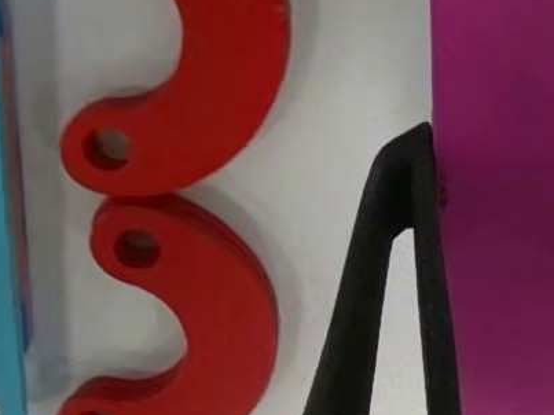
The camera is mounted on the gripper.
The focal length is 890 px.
Measured in 3D, the distance from point (260, 54) to point (550, 124) is 7.6 centimeters.
In camera coordinates, point (99, 272) has a depth of 21.0 centimeters.
The z-distance from the camera to point (260, 54) is 17.4 centimeters.
Of point (99, 393) and point (421, 69), the more remote from the camera is point (99, 393).
Point (26, 282) sits 21.0 centimeters from the camera.
The image puts point (550, 124) at a depth of 11.1 centimeters.
